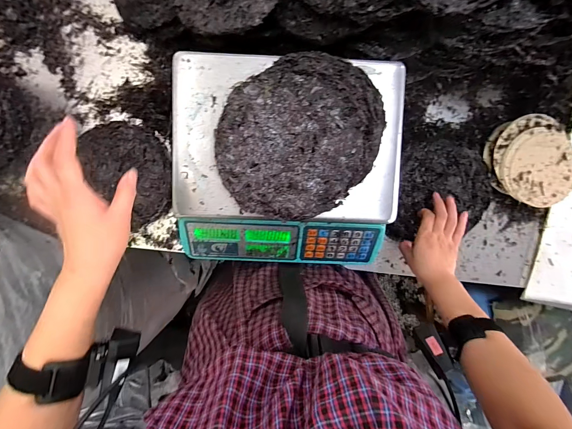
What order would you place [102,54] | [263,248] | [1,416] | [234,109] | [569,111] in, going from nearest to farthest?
[1,416]
[234,109]
[263,248]
[102,54]
[569,111]

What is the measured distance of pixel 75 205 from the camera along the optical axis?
268mm

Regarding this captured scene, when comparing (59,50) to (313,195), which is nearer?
(313,195)

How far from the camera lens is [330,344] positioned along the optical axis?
329mm

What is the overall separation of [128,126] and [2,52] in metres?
0.284

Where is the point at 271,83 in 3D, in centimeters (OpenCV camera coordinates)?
(-2.0, -17.5, 37.9)

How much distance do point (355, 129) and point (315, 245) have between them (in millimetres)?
196

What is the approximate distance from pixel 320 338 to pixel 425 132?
45.4 cm

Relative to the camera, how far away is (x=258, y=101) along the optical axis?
382mm

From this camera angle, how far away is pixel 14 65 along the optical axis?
529mm

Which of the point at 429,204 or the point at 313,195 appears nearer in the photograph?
the point at 313,195

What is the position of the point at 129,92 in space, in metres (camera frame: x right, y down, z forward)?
(-0.307, -0.238, 0.548)

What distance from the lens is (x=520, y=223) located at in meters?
0.629

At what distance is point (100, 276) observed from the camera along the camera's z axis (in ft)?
0.916

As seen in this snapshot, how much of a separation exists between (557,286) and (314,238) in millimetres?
573

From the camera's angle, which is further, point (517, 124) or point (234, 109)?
point (517, 124)

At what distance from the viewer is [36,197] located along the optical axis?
0.934 feet

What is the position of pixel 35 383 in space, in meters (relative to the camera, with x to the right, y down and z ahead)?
(-0.218, 0.146, 0.250)

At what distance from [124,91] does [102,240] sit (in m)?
0.402

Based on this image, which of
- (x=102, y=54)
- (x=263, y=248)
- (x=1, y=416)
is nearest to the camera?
(x=1, y=416)

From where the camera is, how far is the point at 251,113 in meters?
0.382

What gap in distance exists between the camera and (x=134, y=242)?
57.9cm

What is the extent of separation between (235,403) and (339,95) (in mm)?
359
